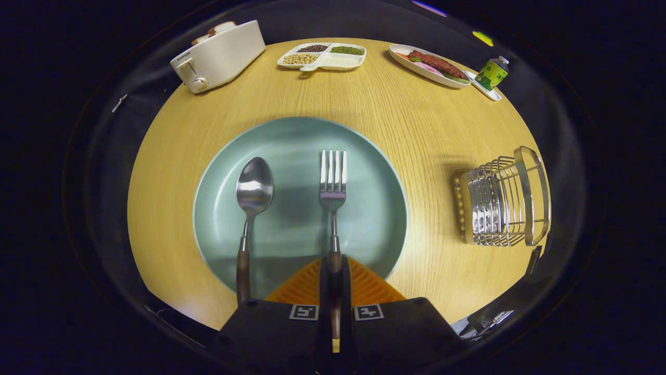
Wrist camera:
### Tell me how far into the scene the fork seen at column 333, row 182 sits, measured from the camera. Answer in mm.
The fork seen at column 333, row 182 sits about 165 mm away.

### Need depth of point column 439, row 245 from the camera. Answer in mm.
That's 157 mm.

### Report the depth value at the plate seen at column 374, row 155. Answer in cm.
15.7 cm, roughly.

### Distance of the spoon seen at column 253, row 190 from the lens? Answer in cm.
I'd estimate 15.7 cm.

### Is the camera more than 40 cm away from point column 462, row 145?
No

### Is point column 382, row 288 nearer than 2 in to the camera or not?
No

